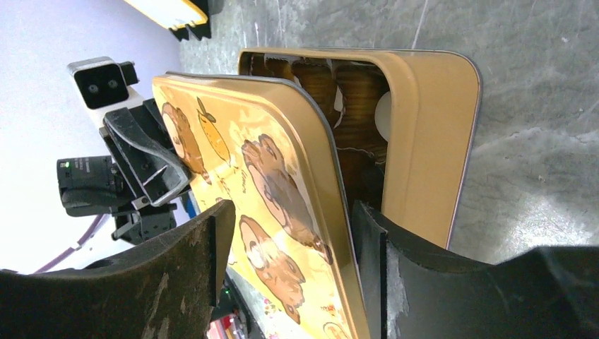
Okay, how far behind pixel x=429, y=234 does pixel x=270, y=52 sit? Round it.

0.04 m

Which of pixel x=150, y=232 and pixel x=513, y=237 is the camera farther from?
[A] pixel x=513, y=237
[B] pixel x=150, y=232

B

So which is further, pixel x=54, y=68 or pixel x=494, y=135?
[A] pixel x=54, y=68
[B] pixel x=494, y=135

A

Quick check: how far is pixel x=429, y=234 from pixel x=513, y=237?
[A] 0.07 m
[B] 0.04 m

B

